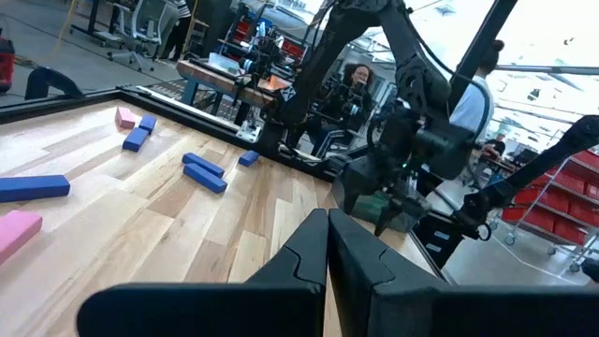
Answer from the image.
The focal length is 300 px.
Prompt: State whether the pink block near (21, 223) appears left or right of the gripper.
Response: left

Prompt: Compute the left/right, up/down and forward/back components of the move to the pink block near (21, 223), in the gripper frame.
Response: left: 26.4 cm, down: 8.2 cm and forward: 14.2 cm

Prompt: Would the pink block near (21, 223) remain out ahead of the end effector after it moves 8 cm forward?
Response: yes

